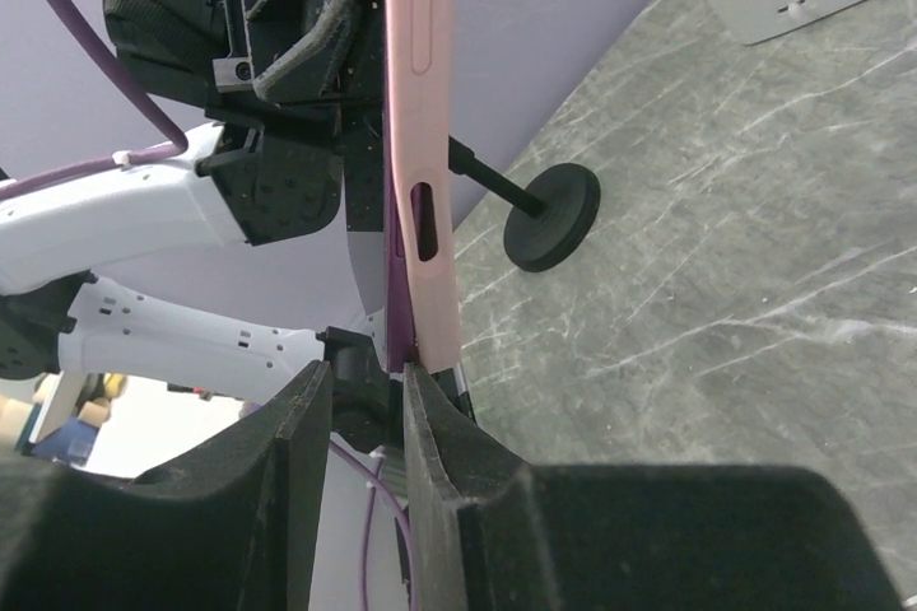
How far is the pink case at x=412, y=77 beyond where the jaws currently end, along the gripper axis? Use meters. 0.014
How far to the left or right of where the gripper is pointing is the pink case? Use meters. right by 0.010
